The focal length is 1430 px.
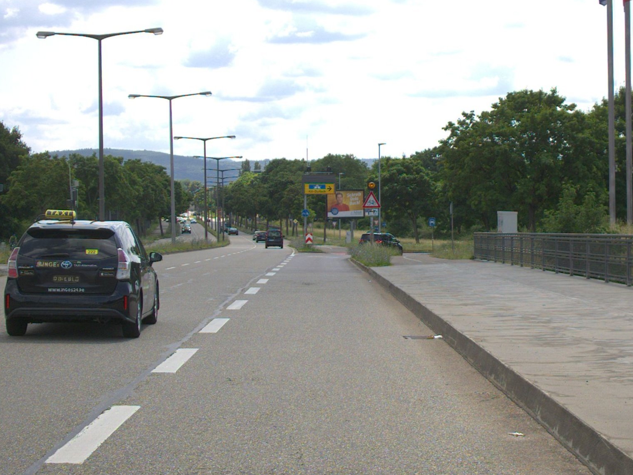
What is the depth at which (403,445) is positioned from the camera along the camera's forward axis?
31.9 feet

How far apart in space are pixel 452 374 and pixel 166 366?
2938 mm

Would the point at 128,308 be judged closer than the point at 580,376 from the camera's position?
No

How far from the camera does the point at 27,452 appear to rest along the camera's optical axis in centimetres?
912

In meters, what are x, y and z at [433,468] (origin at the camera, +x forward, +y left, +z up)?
(8.83, -0.72, -1.41)

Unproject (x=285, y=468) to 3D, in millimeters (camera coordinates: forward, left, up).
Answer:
(8698, 187, -1395)

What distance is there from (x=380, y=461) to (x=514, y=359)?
494 cm

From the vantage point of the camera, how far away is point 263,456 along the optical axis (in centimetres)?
913

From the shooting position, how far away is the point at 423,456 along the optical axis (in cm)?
923

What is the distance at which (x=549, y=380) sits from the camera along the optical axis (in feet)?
38.6

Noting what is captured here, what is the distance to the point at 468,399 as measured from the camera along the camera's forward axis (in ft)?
40.1

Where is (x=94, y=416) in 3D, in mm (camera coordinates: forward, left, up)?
(10960, 1704, -1363)

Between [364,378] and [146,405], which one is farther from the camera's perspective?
[364,378]

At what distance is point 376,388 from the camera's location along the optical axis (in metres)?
13.0

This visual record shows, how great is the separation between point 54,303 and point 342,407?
686 cm

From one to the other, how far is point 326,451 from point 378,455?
0.36 meters

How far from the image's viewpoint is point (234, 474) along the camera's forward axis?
8464mm

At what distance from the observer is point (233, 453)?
361 inches

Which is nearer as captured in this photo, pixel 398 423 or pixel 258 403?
pixel 398 423

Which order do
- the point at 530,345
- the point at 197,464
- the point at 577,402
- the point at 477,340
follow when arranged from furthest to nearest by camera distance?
1. the point at 477,340
2. the point at 530,345
3. the point at 577,402
4. the point at 197,464

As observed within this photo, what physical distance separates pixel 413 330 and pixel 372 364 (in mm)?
5106

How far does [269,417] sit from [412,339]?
7.73 m

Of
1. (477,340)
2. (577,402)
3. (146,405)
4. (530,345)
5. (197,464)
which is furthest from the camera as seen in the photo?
(477,340)
